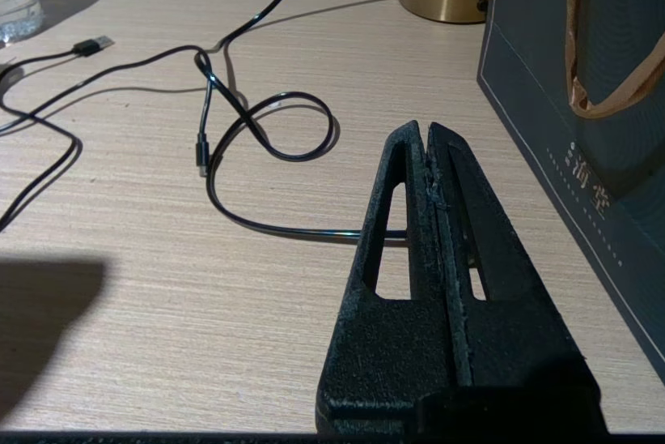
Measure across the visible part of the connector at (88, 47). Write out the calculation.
Physical span ≈ 3.2 cm
Opposite edges: (74, 53), (110, 39)
Span in the image = sqrt((110 - 74)^2 + (53 - 39)^2) = 39 px
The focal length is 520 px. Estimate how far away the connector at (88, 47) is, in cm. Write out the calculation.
Distance from the camera = focal length * physical span / span in the image = 520 * 3.2 / 39 = 42.7 cm
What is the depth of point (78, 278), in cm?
27.3
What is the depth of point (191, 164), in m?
0.337
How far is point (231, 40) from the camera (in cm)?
45.1
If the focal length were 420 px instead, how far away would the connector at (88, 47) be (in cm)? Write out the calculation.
Distance from the camera = focal length * physical span / span in the image = 420 * 3.2 / 39 = 34.5 cm
